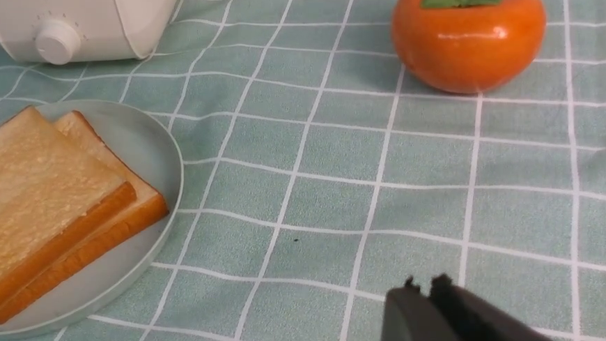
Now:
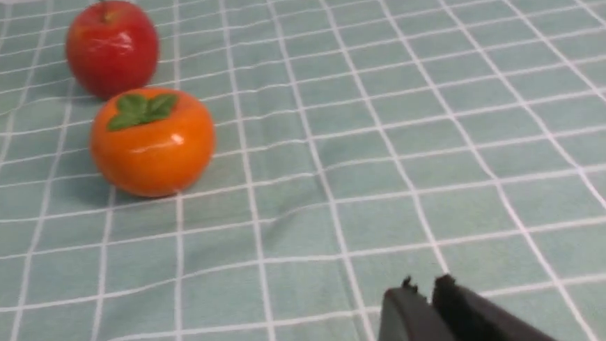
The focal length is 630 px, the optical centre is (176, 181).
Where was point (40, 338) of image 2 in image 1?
[312, 207]
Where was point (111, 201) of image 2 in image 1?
[399, 87]
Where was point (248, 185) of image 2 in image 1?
[568, 102]
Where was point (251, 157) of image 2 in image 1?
[575, 70]
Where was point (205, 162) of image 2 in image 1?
[524, 66]
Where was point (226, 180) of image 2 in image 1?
[540, 92]
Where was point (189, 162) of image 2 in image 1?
[508, 62]
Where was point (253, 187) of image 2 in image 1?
[575, 106]
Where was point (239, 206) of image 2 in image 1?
[553, 125]
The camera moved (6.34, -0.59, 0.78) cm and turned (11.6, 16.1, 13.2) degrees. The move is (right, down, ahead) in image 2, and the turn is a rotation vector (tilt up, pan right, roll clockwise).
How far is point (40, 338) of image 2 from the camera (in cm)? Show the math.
Same point in image 1: (312, 207)
Lens distortion: small
Corrected for the turn = (312, 207) rotated by (-11.6, -16.1, -13.2) degrees = (152, 323)
Disparity in x = 152 - 40 = 112 px
Pixels from centre = 152 - 176 = -24 px
Depth = (focal length * move right - pixels from centre * move ahead) / disparity = (630 * 6.34 - (-24) * 0.78) / 112 = (3994.2 - (-18.72)) / 112 = 4012.92 / 112 = 35.8 cm
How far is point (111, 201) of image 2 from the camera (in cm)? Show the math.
Same point in image 1: (399, 87)
Lens distortion: small
Corrected for the turn = (399, 87) rotated by (-11.6, -16.1, -13.2) degrees = (202, 191)
Disparity in x = 202 - 111 = 91 px
Pixels from centre = 202 - 176 = 26 px
Depth = (focal length * move right - pixels from centre * move ahead) / disparity = (630 * 6.34 - 26 * 0.78) / 91 = (3994.2 - 20.28) / 91 = 3973.92 / 91 = 43.7 cm
